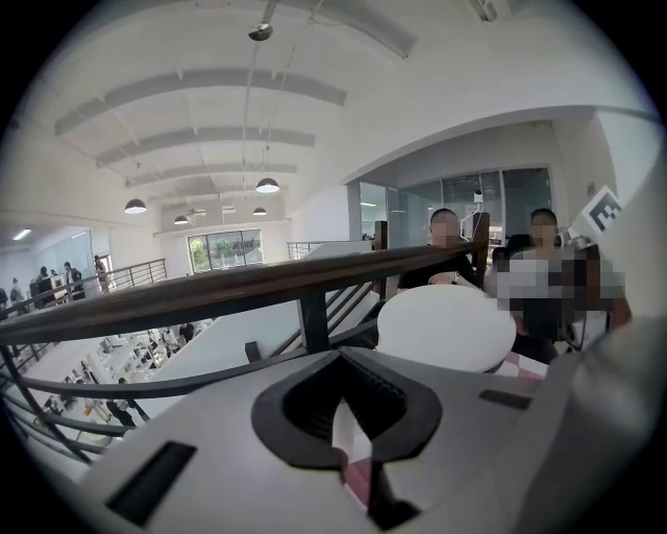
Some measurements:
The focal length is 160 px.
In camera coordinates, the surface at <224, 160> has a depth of 3.31 metres.
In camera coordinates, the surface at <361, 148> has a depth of 2.19 metres.
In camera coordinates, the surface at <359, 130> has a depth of 2.11 metres.
